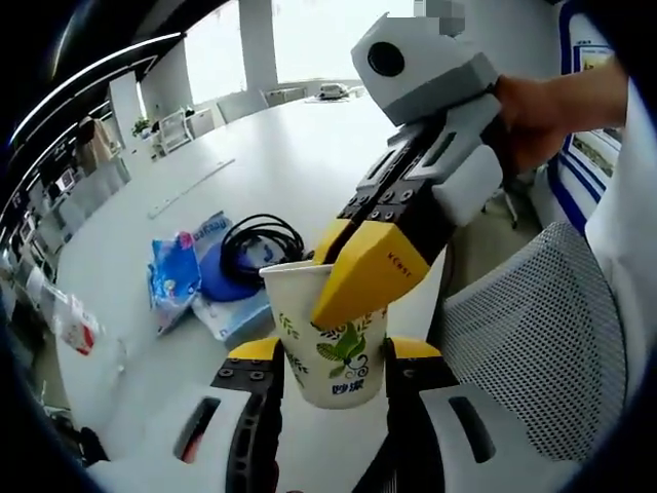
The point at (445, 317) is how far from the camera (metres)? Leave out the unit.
0.203

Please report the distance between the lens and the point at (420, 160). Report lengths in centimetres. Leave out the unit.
8.4

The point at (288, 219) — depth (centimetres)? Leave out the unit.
32.5

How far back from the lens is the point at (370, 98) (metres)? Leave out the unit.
1.381

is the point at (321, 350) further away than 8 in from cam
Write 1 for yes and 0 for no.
0

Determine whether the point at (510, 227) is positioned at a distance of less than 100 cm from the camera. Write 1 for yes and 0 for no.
0

